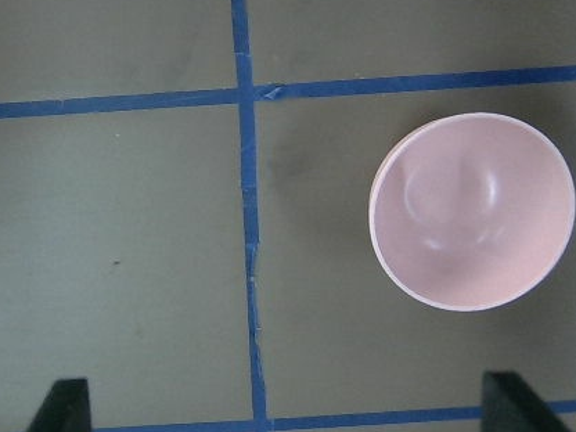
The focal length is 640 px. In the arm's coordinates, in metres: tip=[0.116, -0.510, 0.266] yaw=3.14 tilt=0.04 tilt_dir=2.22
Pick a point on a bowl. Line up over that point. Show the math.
Bowl: at (472, 197)
Going straight down, the gripper lands at: (244, 190)
Gap right in the image ≈ 0.148 m
Gap up in the image ≈ -0.007 m
Image right, in the arm's axes = (cos(yaw), sin(yaw)) = (cos(3.14), sin(3.14)) = (-1.000, 0.002)
Image up, in the arm's axes = (-sin(yaw), cos(yaw)) = (-0.002, -1.000)
Move = gap right × image right + gap up × image up = 0.148 × (-1.000, 0.002) + (-0.007) × (-0.002, -1.000) = (-0.148, 0.007) m
Goal = tip + move = (0.116, -0.510) + (-0.148, 0.007) = (-0.032, -0.503) m
Length of the move = √((-0.148)² + 0.007²) = 0.148 m
Lined up before moving (within 0.02 m)? 0.148 ≥ 0.02, so no
